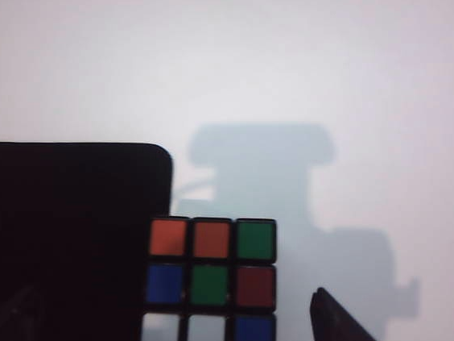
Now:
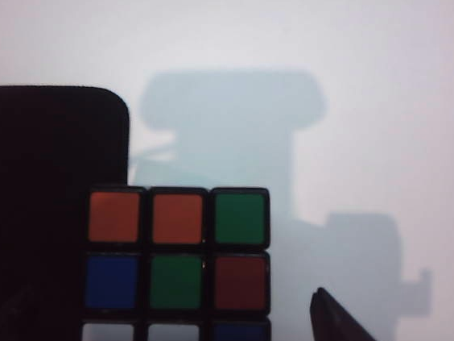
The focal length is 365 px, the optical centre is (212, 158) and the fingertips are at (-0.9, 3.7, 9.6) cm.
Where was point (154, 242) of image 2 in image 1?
[194, 256]
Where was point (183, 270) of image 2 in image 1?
[214, 276]
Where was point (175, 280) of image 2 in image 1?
[209, 284]
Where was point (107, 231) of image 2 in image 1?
[163, 247]
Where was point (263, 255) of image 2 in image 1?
[271, 268]
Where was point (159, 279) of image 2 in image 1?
[197, 283]
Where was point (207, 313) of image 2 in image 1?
[230, 308]
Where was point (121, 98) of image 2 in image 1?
[168, 152]
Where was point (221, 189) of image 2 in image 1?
[242, 220]
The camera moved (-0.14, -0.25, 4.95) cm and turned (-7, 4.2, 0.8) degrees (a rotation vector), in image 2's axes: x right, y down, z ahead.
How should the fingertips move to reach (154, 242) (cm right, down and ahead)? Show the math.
Same point in image 1: (194, 256)
Lens distortion: small
With the camera's turn undone = (194, 256) rotated by (7, -4.2, -0.8) degrees = (169, 210)
Shift in y = 210 − 242 = -32 px
Pixels from centre = 210 − 158 = 52 px
Depth = (focal length × move down − pixels from centre × move ahead) ÷ shift = (365 × (-0.25) − 52 × 4.95) ÷ (-32) = (-91.25 − 257.4) ÷ (-32) = -348.65 ÷ (-32) = 10.9 cm
Right of the camera = (x − centre x) × depth ÷ focal length = (154 − 212) × 10.9 ÷ 365 = -1.7 cm
Down from the camera = (y − centre y) × depth ÷ focal length = (242 − 158) × 10.9 ÷ 365 = 2.5 cm
Offset = (right, down, depth) − fingertips = (-1.7, 2.5, 10.9) − (-0.9, 3.7, 9.6) = (-0.8, -1.2, 1.3) cm
If I closed now, would that point be between the fingertips? no
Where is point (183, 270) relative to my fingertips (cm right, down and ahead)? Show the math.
Same point in image 1: (214, 276)
Lens distortion: small
With the camera's turn undone = (214, 276) rotated by (7, -4.2, -0.8) degrees = (189, 229)
Shift in y = 229 − 270 = -41 px
Pixels from centre = 229 − 158 = 71 px
Depth = (focal length × move down − pixels from centre × move ahead) ÷ shift = (365 × (-0.25) − 71 × 4.95) ÷ (-41) = (-91.25 − 351.45) ÷ (-41) = -442.7 ÷ (-41) = 10.8 cm
Right of the camera = (x − centre x) × depth ÷ focal length = (183 − 212) × 10.8 ÷ 365 = -0.9 cm
Down from the camera = (y − centre y) × depth ÷ focal length = (270 − 158) × 10.8 ÷ 365 = 3.3 cm
Offset = (right, down, depth) − fingertips = (-0.9, 3.3, 10.8) − (-0.9, 3.7, 9.6) = (0.0, -0.4, 1.2) cm
If I closed now, would that point be between the fingertips? maybe
